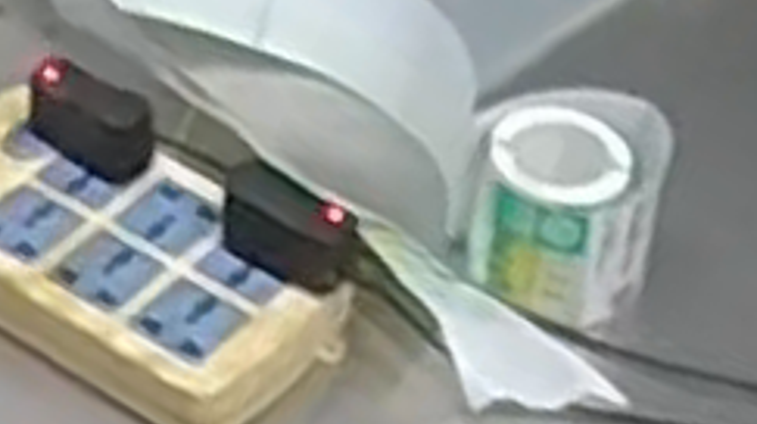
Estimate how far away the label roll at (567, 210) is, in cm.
80.4
